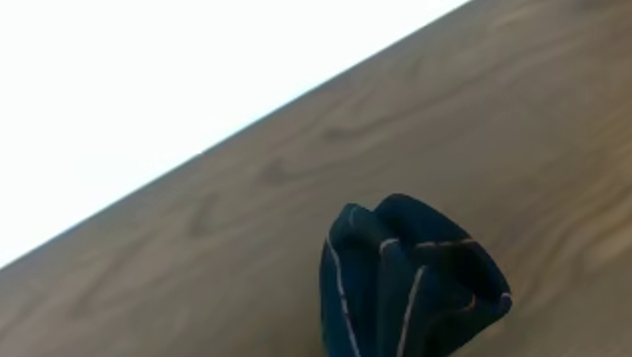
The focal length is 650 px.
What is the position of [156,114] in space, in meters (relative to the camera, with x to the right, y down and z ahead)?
(-0.153, -0.062, 0.654)

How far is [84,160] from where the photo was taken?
0.655 m

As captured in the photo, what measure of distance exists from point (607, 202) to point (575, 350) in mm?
138

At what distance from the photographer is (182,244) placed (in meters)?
0.657

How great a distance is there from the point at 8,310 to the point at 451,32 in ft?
1.786

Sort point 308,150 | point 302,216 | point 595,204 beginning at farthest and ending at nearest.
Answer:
point 308,150, point 302,216, point 595,204

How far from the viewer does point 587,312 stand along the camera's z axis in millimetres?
492

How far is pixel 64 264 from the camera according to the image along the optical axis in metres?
0.690

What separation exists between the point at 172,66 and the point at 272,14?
0.106 meters

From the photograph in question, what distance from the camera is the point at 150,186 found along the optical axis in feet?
2.347

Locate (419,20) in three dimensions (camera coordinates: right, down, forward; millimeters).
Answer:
(117, -176, 718)

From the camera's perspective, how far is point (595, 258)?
1.688 ft

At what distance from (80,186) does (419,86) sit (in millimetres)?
359

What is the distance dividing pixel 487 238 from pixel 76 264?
1.358 feet

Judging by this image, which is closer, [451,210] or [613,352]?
[613,352]

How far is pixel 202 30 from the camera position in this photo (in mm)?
615

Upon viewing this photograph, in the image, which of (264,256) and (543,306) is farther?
(264,256)

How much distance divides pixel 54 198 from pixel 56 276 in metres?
0.080

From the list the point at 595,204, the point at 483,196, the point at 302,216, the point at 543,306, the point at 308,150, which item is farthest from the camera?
the point at 308,150

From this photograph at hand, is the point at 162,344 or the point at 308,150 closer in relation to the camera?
the point at 162,344

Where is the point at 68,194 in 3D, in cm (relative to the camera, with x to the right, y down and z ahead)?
(-24.4, 1.6, 67.5)

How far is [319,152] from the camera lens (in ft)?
2.202

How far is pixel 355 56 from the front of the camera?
0.713m
